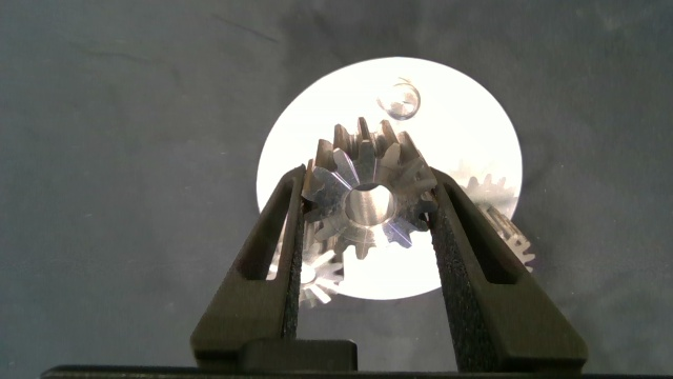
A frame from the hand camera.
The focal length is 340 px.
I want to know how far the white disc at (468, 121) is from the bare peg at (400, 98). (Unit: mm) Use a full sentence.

The 3D distance between the white disc at (468, 121) and the bare peg at (400, 98) comes to 37 mm.

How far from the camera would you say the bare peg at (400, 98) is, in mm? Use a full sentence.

The bare peg at (400, 98) sits 165 mm from the camera.

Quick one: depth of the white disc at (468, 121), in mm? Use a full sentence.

The estimated depth of the white disc at (468, 121) from the camera is 169 mm.

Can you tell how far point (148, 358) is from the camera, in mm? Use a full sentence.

The range from the camera to point (148, 358) is 239 mm.

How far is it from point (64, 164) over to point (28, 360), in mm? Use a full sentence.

As the crow flies, point (64, 164) to point (28, 360) is 163 mm.

